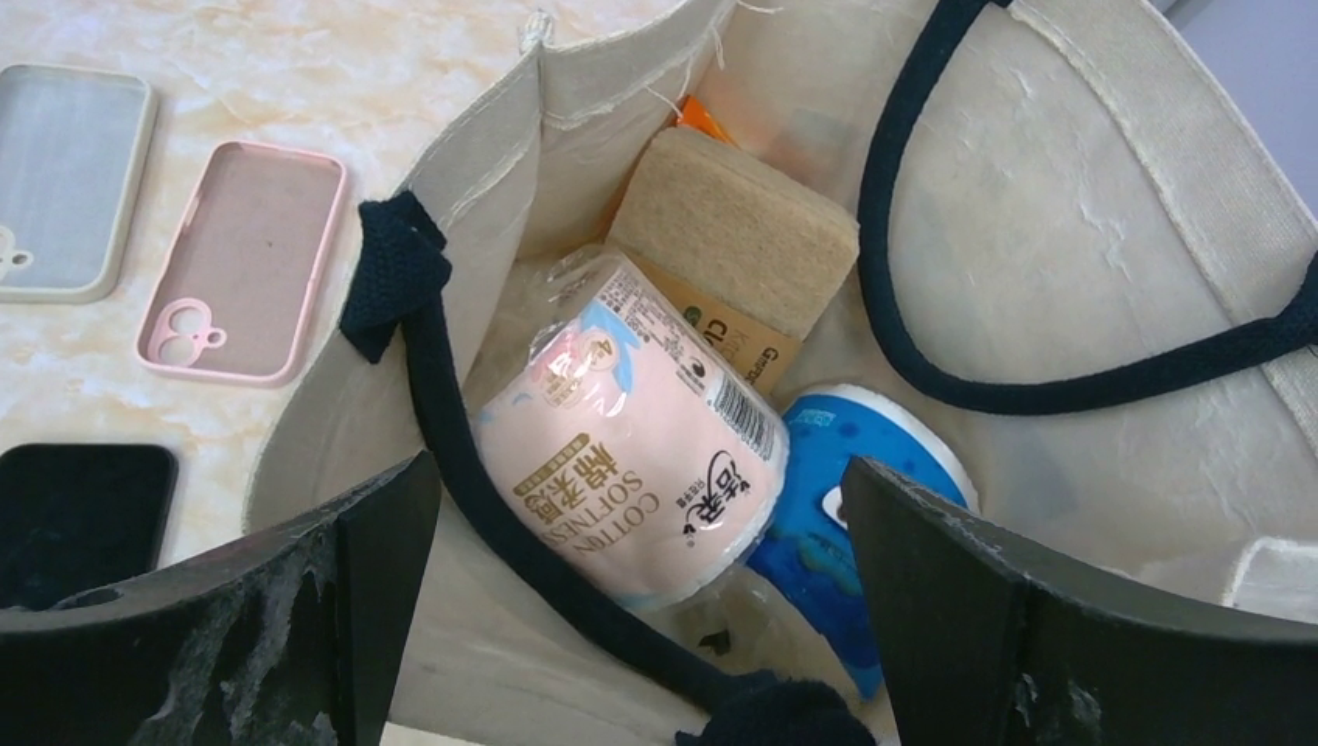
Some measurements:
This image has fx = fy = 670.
Side to side, the width of the pink tissue pack at 630,451 is about eleven centimetres.
The brown box at 731,249 and the pink tissue pack at 630,451 are ten centimetres apart.
As for the brown box at 731,249 and the pink tissue pack at 630,451, the farther away is the brown box.
